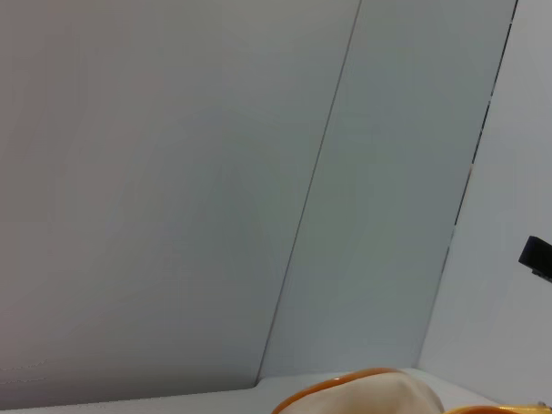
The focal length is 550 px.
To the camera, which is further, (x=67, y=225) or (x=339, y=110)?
(x=339, y=110)

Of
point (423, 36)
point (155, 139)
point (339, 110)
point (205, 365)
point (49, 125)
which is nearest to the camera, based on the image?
point (49, 125)

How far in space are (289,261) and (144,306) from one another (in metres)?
0.204

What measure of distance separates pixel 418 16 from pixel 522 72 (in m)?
0.297

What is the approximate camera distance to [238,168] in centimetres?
58.0

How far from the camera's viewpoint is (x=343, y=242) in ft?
2.453

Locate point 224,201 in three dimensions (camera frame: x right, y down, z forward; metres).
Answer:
(-0.054, -0.006, 0.573)

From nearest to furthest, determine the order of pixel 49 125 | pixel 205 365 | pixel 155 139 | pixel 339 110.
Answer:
pixel 49 125
pixel 155 139
pixel 205 365
pixel 339 110

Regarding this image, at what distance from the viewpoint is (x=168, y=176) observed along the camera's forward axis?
51.7cm

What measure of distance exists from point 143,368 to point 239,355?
5.21 inches

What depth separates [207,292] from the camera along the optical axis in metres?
0.581

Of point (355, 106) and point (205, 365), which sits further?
point (355, 106)

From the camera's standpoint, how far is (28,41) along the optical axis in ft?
1.342

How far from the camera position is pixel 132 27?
1.526ft

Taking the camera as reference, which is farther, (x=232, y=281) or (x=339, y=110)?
(x=339, y=110)

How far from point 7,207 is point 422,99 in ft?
1.978

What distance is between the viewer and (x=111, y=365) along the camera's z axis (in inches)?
20.15

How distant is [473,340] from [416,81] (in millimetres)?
446

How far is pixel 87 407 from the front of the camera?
18.64 inches

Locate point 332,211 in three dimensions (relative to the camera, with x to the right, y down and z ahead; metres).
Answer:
(0.073, 0.006, 0.715)

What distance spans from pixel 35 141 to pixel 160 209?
0.426 feet

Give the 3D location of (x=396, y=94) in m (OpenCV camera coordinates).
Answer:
(0.167, -0.156, 0.772)

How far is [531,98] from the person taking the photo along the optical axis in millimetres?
948
